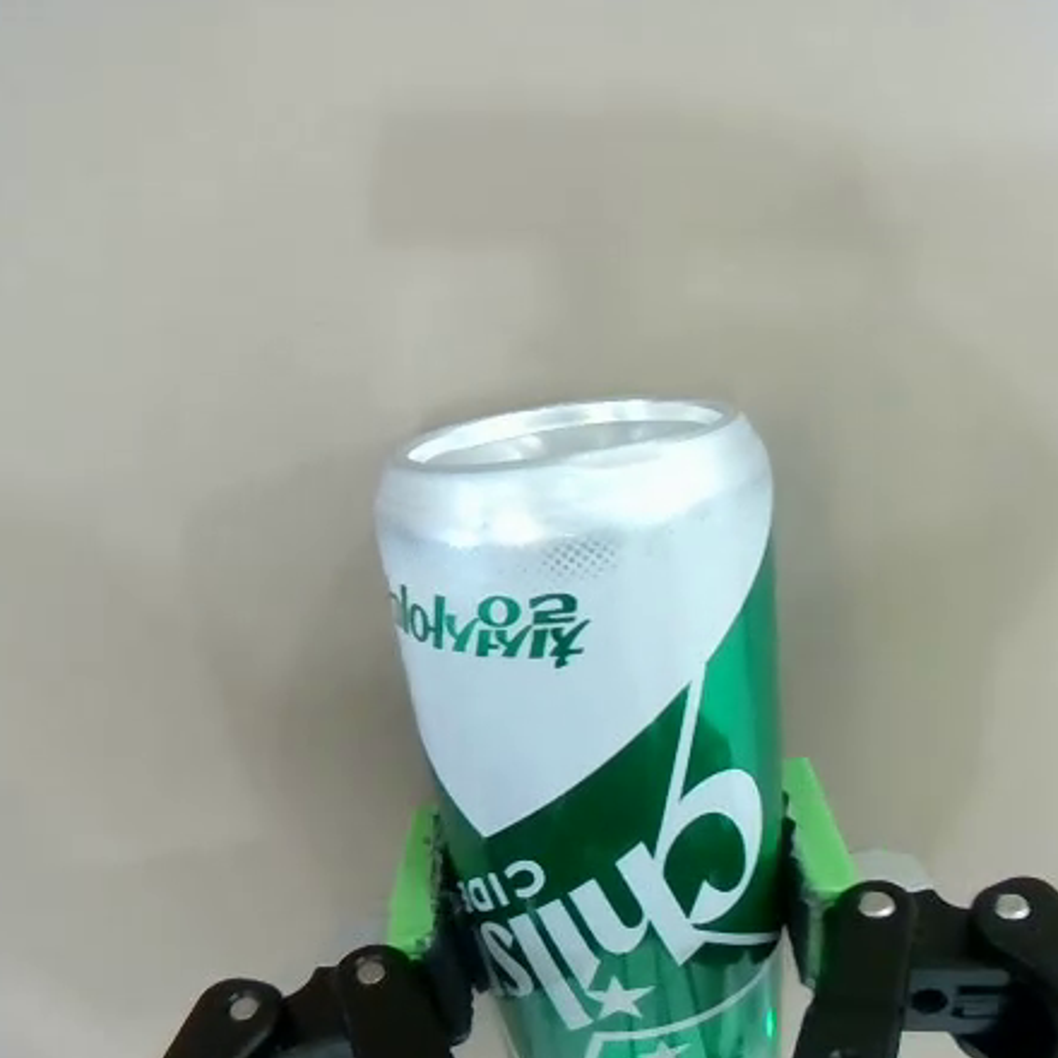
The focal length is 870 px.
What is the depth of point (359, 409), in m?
0.13
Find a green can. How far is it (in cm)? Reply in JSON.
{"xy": [578, 559], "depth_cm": 9.2}
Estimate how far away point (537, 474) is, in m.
0.09
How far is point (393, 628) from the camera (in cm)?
14.5
